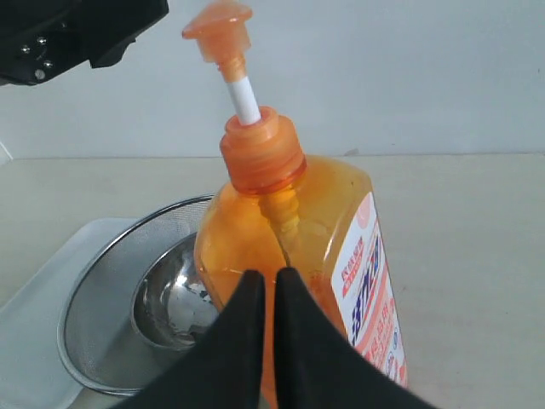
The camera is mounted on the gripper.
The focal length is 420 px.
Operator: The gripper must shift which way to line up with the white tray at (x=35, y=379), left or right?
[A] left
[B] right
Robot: A
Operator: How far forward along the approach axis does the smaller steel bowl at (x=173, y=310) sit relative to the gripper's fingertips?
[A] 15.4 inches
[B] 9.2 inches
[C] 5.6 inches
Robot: B
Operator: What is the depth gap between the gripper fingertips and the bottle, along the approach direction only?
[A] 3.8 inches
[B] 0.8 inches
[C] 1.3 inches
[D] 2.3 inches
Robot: D
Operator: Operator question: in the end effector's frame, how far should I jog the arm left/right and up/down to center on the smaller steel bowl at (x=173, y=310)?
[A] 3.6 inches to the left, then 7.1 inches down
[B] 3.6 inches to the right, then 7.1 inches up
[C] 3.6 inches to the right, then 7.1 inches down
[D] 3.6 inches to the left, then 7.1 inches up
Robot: A
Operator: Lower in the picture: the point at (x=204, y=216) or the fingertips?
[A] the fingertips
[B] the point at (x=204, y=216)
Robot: A
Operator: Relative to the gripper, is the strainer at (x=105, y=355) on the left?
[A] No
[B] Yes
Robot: B
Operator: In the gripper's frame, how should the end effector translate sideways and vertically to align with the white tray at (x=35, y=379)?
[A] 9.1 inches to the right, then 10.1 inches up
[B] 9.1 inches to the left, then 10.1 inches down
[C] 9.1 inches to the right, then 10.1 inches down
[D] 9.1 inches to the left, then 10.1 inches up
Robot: B
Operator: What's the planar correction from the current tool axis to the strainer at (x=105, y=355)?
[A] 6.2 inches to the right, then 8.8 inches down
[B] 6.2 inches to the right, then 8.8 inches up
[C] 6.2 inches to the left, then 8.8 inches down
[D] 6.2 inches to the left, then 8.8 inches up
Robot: C
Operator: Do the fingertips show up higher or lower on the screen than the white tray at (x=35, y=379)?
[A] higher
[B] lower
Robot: A
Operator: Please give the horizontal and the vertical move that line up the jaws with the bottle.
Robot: 0.4 inches to the right, then 0.1 inches up.
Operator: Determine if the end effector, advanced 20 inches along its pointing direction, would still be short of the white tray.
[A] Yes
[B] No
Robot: B
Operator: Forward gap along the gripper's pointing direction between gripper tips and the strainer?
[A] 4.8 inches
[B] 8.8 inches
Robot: B
